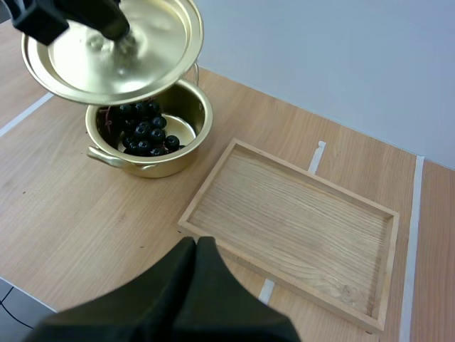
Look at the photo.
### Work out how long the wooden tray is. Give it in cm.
25.9cm

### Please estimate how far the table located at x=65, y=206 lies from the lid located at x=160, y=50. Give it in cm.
24.0cm

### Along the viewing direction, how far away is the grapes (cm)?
37.5cm

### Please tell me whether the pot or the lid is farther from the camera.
the pot

